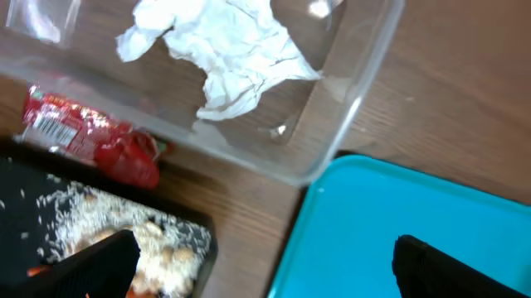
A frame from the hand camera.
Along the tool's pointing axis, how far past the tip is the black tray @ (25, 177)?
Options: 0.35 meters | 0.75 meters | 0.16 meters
0.16 meters
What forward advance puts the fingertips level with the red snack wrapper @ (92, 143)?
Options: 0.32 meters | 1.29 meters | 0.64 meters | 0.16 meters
0.16 meters
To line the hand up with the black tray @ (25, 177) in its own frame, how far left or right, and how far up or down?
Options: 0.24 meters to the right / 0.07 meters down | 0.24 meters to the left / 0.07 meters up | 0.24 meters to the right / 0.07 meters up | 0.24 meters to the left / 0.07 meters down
0.24 meters to the left / 0.07 meters down
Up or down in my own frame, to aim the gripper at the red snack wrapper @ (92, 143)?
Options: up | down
down
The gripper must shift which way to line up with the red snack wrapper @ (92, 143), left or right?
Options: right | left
left
